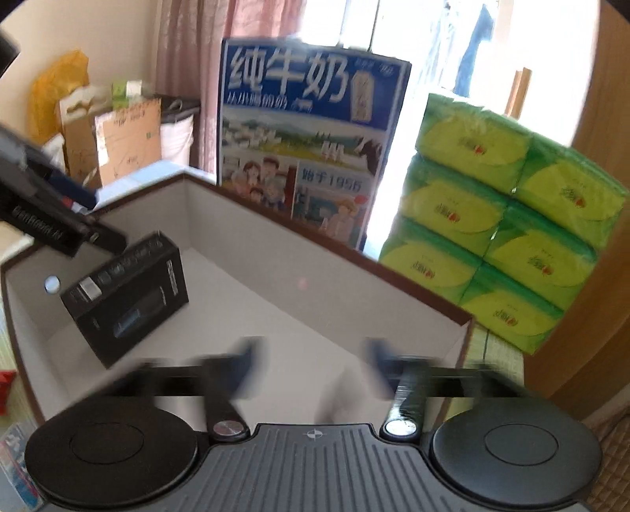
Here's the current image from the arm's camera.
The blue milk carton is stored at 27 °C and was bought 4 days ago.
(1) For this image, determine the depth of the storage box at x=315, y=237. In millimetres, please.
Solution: 250 mm
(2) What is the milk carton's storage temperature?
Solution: 27 °C
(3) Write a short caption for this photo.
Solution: A gripper hovers over an open white bin holding a small black box, with a milk carton and green packs behind it.
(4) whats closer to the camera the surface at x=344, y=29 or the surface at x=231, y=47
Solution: the surface at x=231, y=47
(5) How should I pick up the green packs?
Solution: Grip them gently and support them from below, since the plastic wrap could tear and the soft packs could get squashed.
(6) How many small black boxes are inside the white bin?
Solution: There is one small black box inside the white bin.
